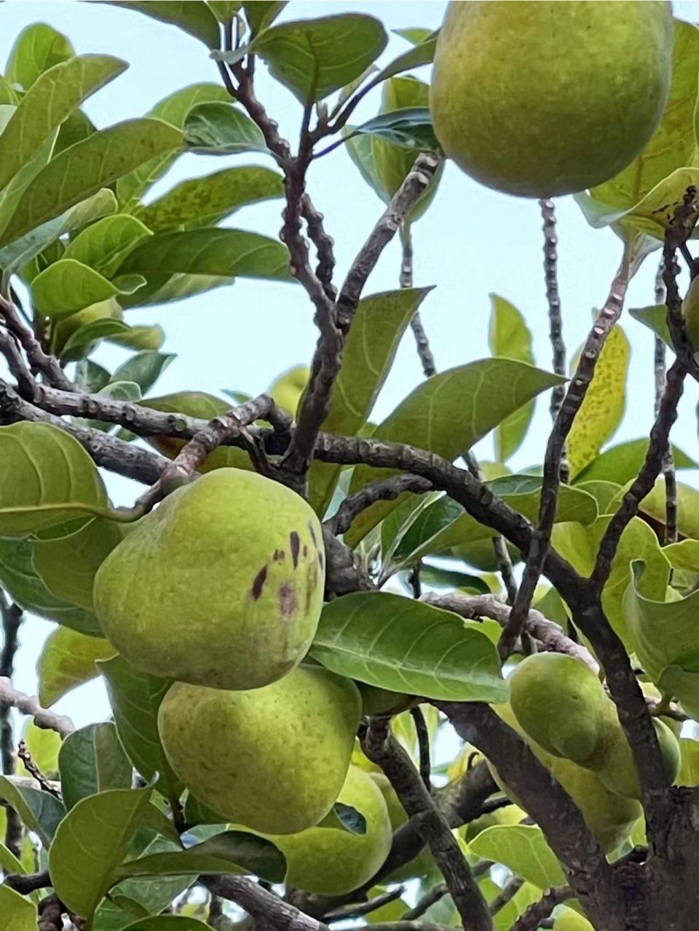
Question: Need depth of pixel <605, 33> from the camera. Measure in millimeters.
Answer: 656

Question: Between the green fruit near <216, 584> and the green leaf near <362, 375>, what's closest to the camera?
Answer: green fruit

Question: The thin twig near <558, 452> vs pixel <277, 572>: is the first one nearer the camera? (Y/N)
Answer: N

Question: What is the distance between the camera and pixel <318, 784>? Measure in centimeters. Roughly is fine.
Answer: 77

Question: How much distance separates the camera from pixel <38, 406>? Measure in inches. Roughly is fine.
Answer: 32

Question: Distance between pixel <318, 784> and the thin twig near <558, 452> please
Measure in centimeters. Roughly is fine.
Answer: 17

